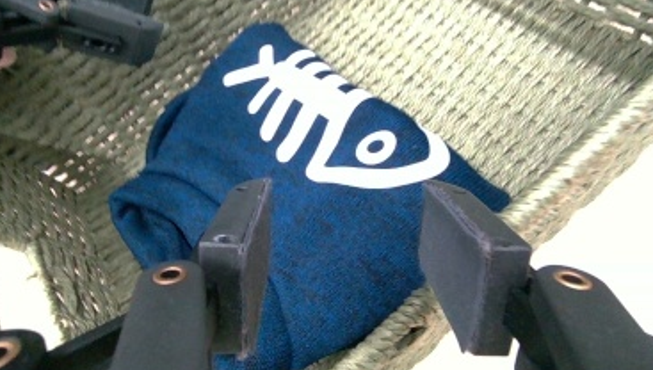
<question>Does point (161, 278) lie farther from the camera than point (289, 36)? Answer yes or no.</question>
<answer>No</answer>
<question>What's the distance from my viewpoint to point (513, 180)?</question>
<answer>About 23.7 cm</answer>
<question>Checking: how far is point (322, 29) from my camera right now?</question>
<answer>About 32.8 cm</answer>
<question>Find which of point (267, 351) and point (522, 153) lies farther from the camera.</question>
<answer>Point (522, 153)</answer>
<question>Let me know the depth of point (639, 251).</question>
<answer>About 21.2 cm</answer>
